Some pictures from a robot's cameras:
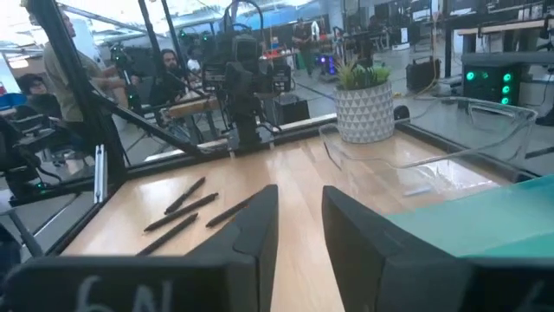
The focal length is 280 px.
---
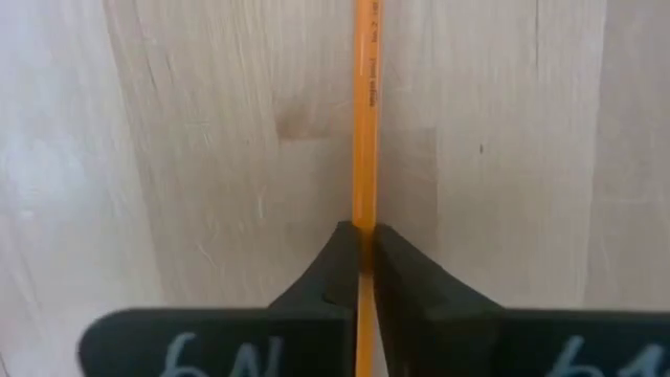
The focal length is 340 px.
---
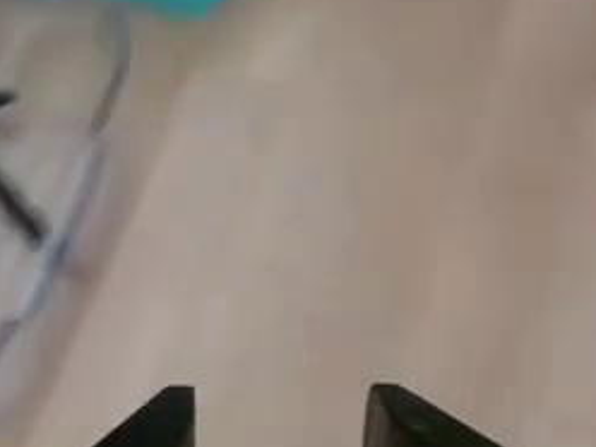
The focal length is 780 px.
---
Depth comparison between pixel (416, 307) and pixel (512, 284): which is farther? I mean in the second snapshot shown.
I'd go with pixel (512, 284).
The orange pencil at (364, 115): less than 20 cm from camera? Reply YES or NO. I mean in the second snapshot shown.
YES
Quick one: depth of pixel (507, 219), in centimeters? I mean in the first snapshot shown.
Looks like 30.9 cm.
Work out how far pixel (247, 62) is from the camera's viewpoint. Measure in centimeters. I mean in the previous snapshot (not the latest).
The depth is 8.5 cm.
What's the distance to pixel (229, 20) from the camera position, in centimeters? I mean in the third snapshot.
That's 39.0 cm.
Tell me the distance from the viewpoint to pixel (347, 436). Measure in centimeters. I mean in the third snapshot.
Roughly 32.8 cm.
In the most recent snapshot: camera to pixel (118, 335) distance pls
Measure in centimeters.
The camera is 32.8 cm from pixel (118, 335).
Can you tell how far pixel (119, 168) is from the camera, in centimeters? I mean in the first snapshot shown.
Roughly 76.7 cm.
